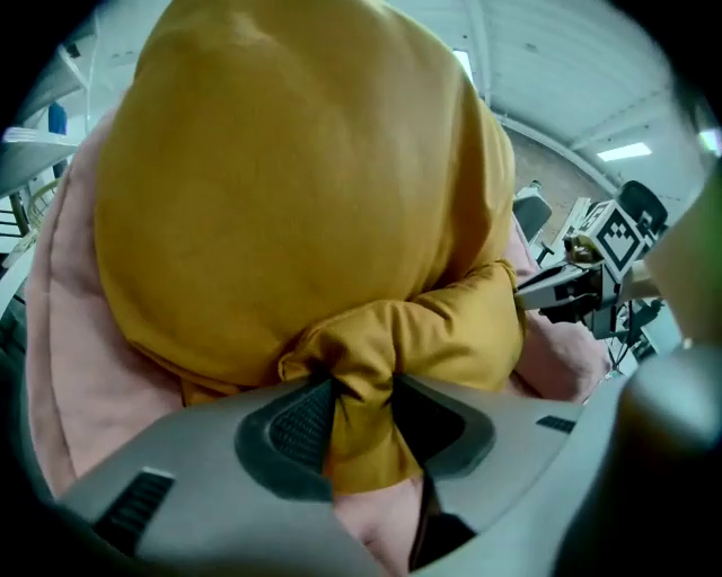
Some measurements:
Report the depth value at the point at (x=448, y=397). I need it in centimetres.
Roughly 5.4 centimetres.

